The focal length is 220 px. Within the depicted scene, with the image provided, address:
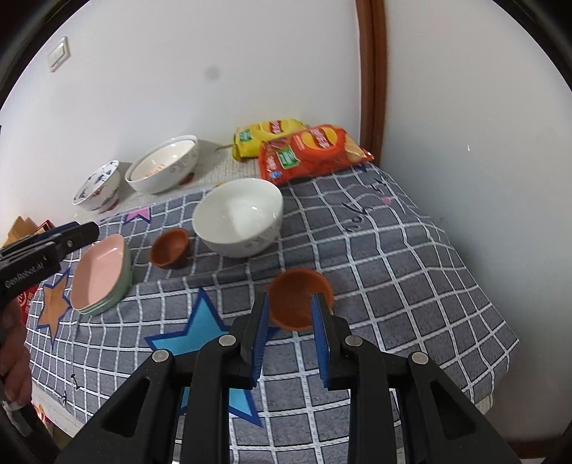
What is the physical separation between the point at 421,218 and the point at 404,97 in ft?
0.97

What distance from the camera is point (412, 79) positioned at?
31.2cm

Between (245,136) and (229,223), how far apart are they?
23.5 centimetres

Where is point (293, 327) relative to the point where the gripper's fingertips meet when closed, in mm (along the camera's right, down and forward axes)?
(2, 44, 71)

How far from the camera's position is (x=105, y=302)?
0.772 ft

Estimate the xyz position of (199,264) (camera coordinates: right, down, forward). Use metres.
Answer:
(-0.129, 0.030, 0.295)

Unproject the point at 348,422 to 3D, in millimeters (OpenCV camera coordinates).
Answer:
(55, 170, 152)

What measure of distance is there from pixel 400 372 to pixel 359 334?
0.527 feet

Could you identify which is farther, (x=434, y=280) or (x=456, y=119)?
(x=456, y=119)

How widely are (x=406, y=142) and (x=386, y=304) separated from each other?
405mm

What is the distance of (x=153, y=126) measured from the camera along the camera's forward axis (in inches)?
17.56

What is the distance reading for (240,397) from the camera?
7.15 inches

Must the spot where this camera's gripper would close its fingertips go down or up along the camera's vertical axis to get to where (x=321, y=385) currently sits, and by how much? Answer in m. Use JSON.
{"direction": "down", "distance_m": 0.104}

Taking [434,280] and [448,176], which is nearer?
[434,280]

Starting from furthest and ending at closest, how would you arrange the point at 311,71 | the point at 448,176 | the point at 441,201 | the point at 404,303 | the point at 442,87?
the point at 311,71 → the point at 441,201 → the point at 448,176 → the point at 442,87 → the point at 404,303

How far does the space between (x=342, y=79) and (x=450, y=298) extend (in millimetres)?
552

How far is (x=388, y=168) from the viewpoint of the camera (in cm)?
55.2

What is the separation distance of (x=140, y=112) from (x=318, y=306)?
0.63 meters

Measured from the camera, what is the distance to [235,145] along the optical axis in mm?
426

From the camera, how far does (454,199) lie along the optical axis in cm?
32.9

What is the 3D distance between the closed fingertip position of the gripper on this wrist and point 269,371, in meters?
0.12

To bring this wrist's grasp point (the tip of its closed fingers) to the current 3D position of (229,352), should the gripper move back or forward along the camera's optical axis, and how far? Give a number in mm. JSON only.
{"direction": "back", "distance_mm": 60}

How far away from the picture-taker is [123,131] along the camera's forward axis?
0.42m

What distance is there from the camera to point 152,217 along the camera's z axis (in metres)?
0.38

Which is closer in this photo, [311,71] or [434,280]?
[434,280]

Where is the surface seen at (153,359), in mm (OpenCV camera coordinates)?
(-49, 42, 60)

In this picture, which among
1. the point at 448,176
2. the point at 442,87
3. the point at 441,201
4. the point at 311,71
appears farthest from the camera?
the point at 311,71
